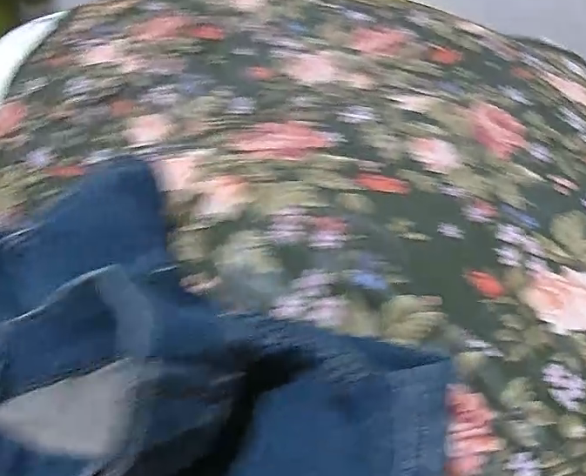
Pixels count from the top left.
(1) Which of the spot at pixel x=50, y=42 or the spot at pixel x=244, y=309 is the shorter distance from the camera?
Solution: Of the spot at pixel x=50, y=42 and the spot at pixel x=244, y=309, the camera is closer to the spot at pixel x=244, y=309.
(2) Estimate the distance between the camera and the bedspread seen at x=333, y=120. In inches, please.
Solution: In camera coordinates, the bedspread seen at x=333, y=120 has a depth of 15.2 in.
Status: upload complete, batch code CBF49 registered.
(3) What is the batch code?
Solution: CBF49
(4) I need to know: is the spot at pixel x=57, y=22 over 18 in from the camera?
Solution: Yes
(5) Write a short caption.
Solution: Blue denim-like fabric rests on a floral-patterned cloth.
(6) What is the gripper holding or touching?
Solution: No gripper is clearly visible.
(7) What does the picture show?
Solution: A blurry close view of crumpled dark blue denim-like fabric lying on a dark green cloth printed with pink, red and purple flowers.
